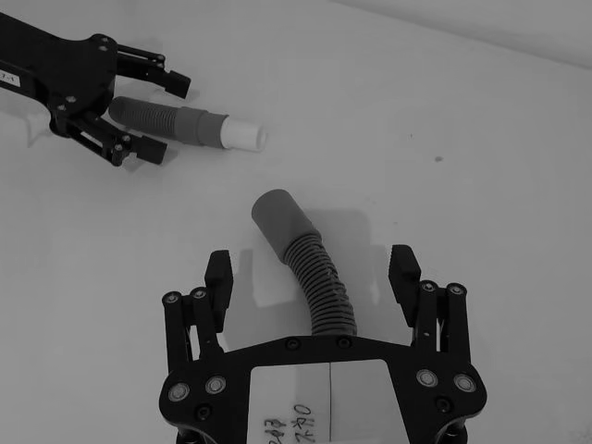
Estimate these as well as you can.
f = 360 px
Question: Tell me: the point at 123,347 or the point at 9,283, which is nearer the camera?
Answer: The point at 123,347.

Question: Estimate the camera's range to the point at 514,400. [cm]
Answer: 16.4 cm.

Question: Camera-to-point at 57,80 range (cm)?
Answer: 21.9 cm.

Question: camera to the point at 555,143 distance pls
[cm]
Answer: 23.6 cm.

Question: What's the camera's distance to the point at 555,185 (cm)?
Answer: 22.0 cm.

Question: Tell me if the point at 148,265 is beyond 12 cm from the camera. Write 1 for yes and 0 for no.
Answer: 1

